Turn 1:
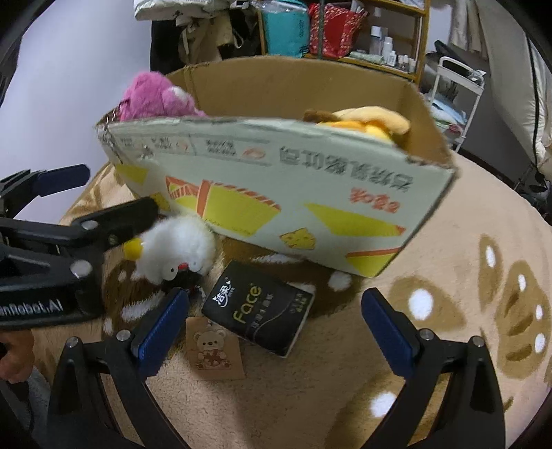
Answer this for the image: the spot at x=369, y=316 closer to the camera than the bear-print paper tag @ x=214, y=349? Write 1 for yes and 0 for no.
1
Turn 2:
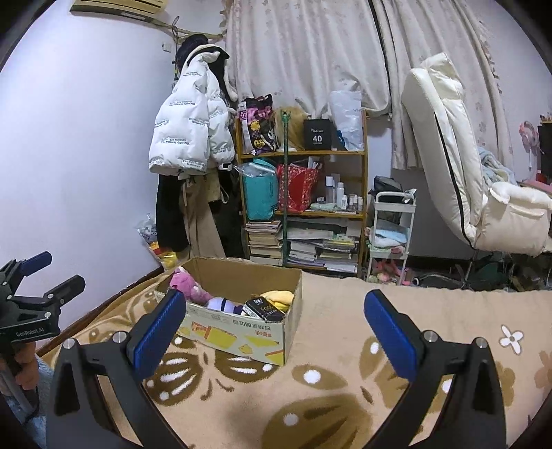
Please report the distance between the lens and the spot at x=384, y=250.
89.4 cm
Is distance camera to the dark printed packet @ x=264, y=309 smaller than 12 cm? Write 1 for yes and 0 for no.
0
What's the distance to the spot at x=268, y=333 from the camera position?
27.4 cm
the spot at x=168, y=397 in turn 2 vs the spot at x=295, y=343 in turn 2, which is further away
the spot at x=295, y=343 in turn 2
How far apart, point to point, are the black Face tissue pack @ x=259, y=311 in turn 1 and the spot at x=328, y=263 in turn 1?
6.1 cm
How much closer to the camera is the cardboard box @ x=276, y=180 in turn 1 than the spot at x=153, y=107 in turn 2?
99.2 cm
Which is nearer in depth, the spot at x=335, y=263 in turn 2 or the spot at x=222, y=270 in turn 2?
the spot at x=222, y=270 in turn 2
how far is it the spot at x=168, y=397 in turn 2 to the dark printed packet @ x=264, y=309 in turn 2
22.6 cm
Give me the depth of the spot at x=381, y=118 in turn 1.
12.7 cm
